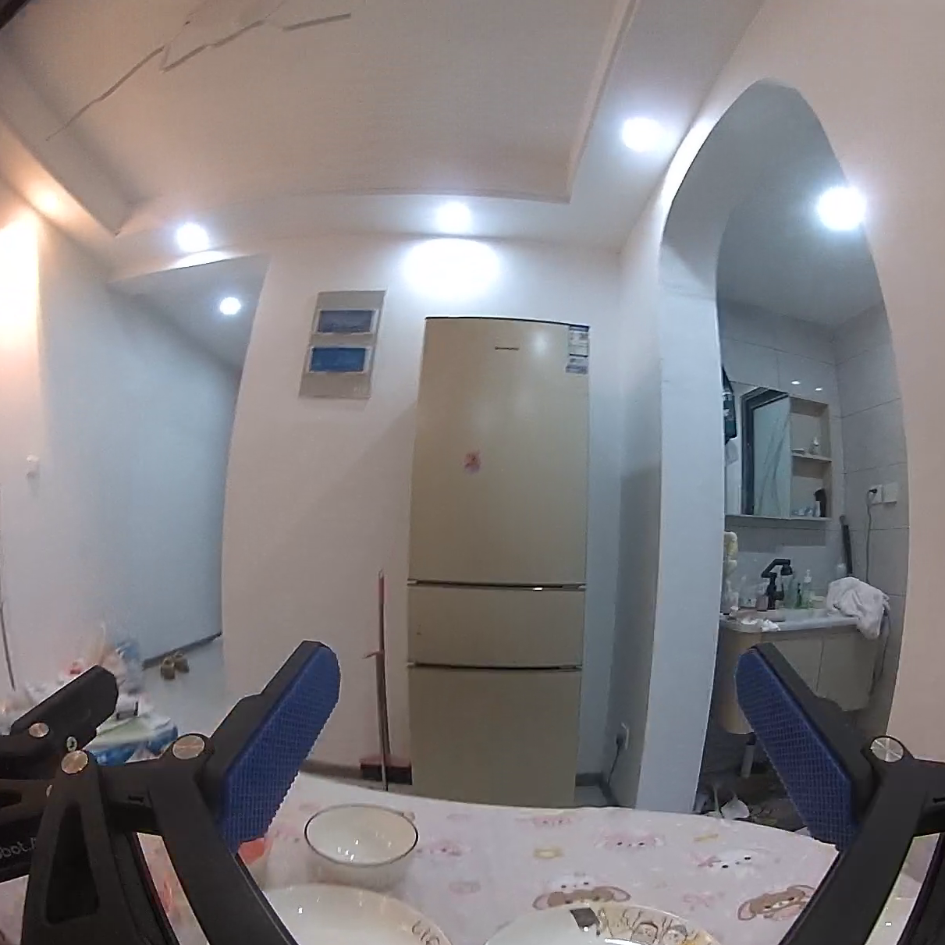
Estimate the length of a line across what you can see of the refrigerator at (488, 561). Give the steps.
Real size ≈ 50.9 cm
Endpoints: (410, 558), (585, 565)
Size in the image = sqrt((585 - 410)^2 + (565 - 558)^2) = 175 px
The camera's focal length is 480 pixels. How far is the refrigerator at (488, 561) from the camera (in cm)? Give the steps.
Depth = focal length * real size / size in the image = 480 * 50.9 / 175 = 139.6 cm
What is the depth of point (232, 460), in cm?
175.8
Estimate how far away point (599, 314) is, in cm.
200.3
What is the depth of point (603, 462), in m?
1.956
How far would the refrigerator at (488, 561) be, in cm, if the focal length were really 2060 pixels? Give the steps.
Depth = focal length * real size / size in the image = 2060 * 50.9 / 175 = 599.2 cm
